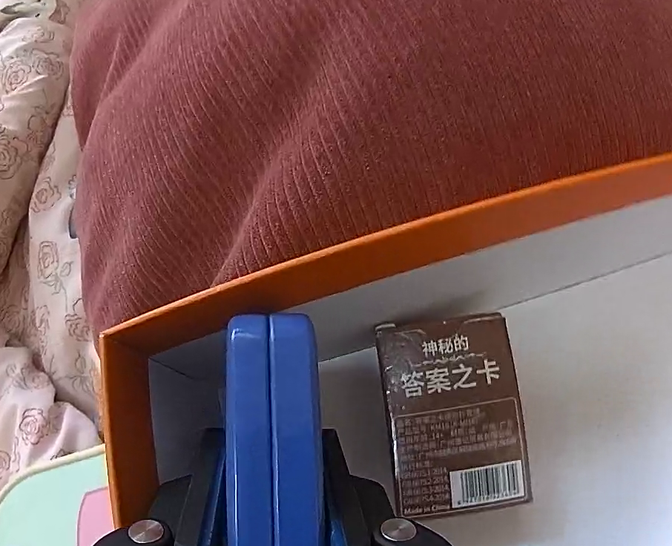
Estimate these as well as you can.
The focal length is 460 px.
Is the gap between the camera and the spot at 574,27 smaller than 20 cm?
Yes

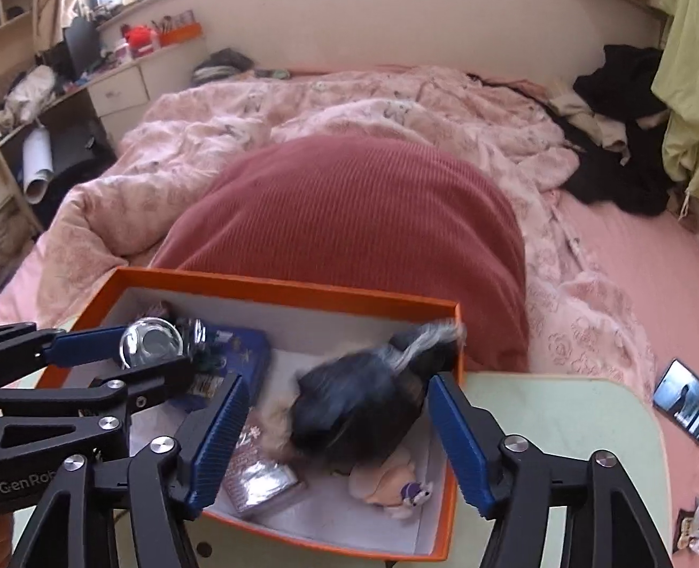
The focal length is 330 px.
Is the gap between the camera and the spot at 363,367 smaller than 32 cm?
Yes

